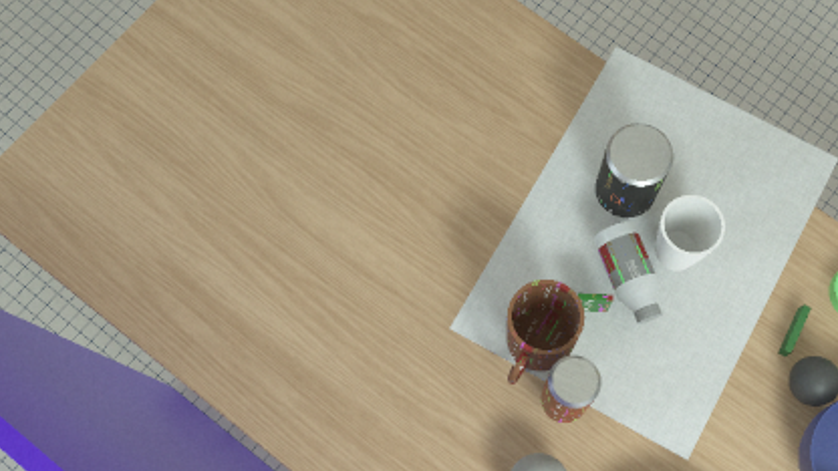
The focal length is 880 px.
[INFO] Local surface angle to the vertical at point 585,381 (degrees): 89 deg
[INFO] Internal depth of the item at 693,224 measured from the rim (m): 0.084 meters
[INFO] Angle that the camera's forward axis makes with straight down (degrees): 19 deg
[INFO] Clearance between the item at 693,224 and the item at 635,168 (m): 0.023 meters
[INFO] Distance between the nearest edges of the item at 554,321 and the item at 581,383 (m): 0.009 meters
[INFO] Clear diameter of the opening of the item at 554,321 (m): 0.071 meters
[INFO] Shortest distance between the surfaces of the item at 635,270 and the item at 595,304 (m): 0.010 meters
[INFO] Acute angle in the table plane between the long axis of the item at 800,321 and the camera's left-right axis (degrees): 61 deg
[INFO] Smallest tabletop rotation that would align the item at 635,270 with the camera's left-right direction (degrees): 72 deg
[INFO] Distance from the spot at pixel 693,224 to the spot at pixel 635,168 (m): 0.116 meters
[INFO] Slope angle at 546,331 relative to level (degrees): 0 deg
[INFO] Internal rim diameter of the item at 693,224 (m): 0.063 meters
